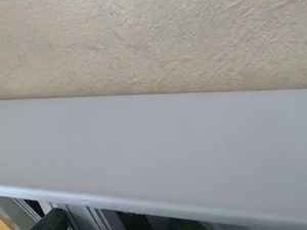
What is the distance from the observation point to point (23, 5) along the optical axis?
0.175 meters

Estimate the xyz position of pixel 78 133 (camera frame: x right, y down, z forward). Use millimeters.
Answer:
(-26, 6, 136)

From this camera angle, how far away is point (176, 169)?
102mm

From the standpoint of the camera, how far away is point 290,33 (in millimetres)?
136

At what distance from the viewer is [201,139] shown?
4.54 inches

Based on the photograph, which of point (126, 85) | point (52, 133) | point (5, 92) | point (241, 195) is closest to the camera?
point (241, 195)

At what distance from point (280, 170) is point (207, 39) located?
6.8 centimetres

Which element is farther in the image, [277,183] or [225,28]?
[225,28]

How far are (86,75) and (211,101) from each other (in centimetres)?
6.0

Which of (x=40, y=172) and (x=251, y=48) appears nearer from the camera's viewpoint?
(x=40, y=172)

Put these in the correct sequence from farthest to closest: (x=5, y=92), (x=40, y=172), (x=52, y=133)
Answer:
(x=5, y=92)
(x=52, y=133)
(x=40, y=172)

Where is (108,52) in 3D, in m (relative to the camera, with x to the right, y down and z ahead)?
(-0.019, -0.025, 0.167)

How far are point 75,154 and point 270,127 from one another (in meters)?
0.057

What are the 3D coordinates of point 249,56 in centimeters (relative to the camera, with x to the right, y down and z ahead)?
(3.2, -1.9, 14.4)

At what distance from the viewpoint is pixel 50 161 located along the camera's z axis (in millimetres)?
117

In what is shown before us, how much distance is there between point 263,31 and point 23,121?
0.094 meters

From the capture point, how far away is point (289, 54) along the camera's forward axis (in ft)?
0.455

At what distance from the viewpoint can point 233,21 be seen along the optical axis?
0.466ft

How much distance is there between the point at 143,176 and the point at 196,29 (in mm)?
68

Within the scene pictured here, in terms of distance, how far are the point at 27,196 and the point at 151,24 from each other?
0.267 ft

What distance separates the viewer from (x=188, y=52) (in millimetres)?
153

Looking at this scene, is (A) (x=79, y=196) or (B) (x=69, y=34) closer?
(A) (x=79, y=196)

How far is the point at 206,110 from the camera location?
135 mm
